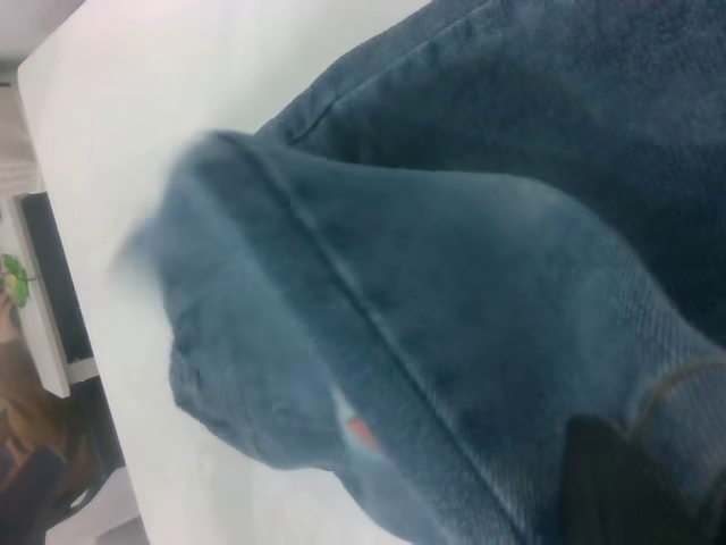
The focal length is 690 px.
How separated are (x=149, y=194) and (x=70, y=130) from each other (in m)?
0.18

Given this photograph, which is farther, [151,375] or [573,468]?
[151,375]

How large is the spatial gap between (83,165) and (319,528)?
1.455 feet

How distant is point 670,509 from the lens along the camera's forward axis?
0.309 ft

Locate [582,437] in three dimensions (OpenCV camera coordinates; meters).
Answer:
(0.038, 0.027, 0.117)

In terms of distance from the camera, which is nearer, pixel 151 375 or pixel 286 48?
pixel 286 48

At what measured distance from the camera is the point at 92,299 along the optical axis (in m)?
0.82

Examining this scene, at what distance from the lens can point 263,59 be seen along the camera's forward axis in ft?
1.35

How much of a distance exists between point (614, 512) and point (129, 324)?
70.1 cm

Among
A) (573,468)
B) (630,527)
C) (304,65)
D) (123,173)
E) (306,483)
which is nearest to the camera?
(630,527)

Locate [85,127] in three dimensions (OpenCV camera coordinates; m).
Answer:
(-0.266, -0.149, 0.682)

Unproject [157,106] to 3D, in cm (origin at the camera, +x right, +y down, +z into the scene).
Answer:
(-15.7, -13.6, 54.4)

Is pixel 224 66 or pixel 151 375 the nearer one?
pixel 224 66

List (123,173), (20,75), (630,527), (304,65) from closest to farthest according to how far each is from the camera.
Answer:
(630,527), (304,65), (123,173), (20,75)

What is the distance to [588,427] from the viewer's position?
120mm

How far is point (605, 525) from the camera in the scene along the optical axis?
0.09 m

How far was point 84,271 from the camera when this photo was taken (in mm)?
811

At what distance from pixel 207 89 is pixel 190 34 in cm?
3.8

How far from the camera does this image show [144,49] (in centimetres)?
53.5

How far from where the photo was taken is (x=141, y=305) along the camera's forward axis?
0.69m

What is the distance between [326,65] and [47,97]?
1.643ft

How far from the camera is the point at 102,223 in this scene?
2.349 feet

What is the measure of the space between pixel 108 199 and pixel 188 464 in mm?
280
